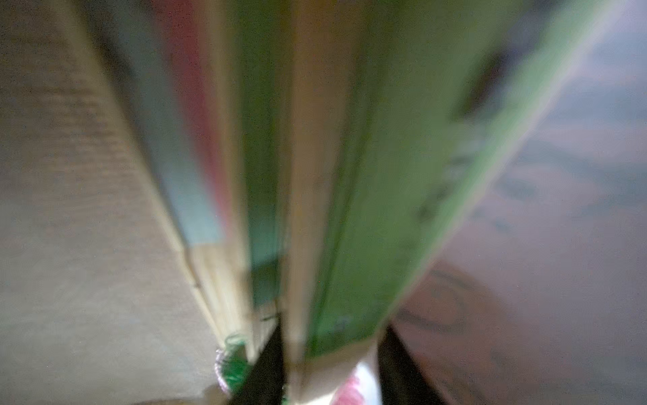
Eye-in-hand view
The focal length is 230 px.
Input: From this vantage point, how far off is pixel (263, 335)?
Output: 13.0 cm from the camera.
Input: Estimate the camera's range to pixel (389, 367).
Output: It's roughly 7.1 cm from the lens.
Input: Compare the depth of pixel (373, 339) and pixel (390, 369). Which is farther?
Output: Pixel (373, 339) is deeper.
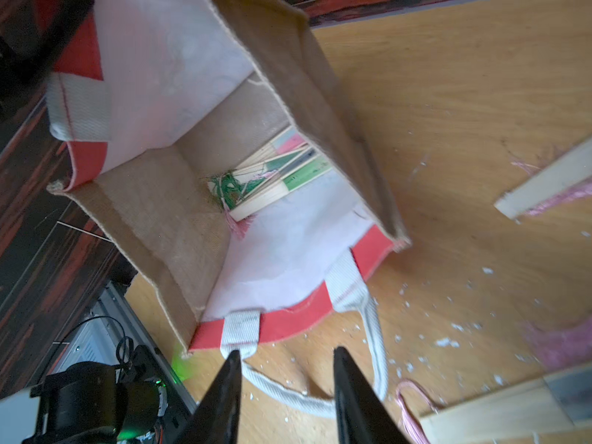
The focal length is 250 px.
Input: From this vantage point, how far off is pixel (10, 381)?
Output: 47.2 cm from the camera.
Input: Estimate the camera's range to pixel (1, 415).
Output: It's roughly 21.9 cm from the lens.
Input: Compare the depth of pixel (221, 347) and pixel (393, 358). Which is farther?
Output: Pixel (393, 358) is deeper.
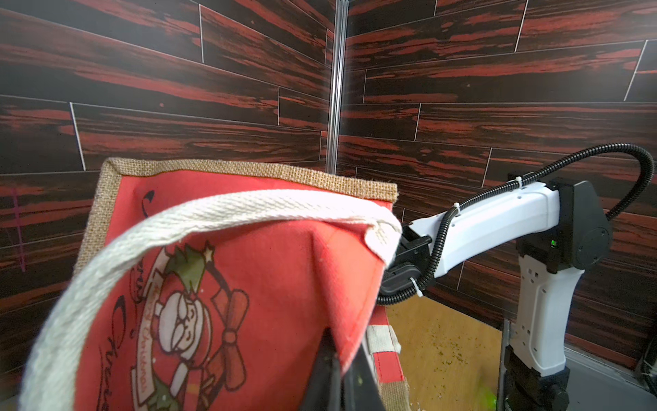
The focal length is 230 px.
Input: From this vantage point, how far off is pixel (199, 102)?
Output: 56.9 cm from the camera.
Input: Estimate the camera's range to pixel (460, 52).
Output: It's roughly 65.9 cm from the lens.
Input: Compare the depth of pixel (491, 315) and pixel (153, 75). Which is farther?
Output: Pixel (491, 315) is deeper.
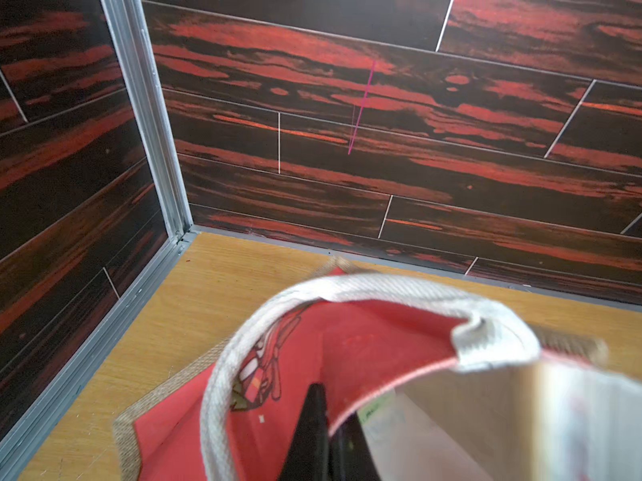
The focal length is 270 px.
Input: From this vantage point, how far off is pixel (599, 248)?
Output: 52.6 cm from the camera.
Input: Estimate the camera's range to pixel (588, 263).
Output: It's roughly 55.1 cm from the lens.
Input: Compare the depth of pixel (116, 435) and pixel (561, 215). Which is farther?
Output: Pixel (561, 215) is deeper.
